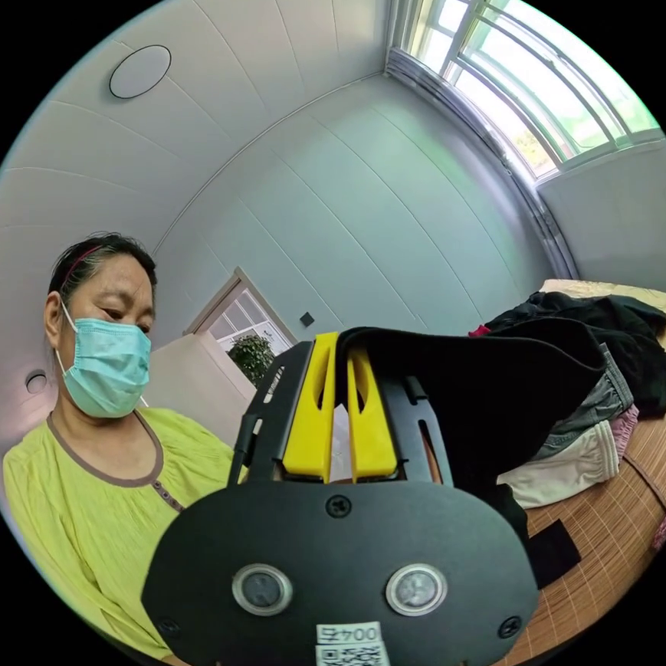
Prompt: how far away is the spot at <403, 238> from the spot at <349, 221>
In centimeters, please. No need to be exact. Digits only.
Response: 71

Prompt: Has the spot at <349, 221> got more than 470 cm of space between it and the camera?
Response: Nope

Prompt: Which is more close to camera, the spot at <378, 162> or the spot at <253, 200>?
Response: spot at <378, 162>

